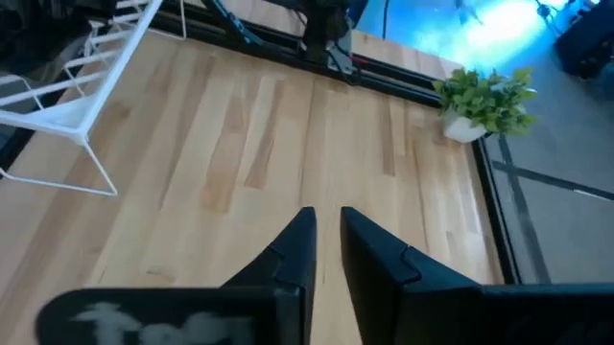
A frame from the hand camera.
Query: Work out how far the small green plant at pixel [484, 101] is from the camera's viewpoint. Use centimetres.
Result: about 53.0 centimetres
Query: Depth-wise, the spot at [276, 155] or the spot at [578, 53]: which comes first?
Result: the spot at [276, 155]
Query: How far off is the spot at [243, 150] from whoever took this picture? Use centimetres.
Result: about 49.1 centimetres
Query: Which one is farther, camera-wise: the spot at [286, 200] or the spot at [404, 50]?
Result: the spot at [404, 50]
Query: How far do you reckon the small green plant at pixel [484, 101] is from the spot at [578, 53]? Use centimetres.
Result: about 318.5 centimetres
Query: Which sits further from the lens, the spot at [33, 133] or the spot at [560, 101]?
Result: the spot at [560, 101]
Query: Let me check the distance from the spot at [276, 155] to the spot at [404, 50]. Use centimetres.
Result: about 46.6 centimetres
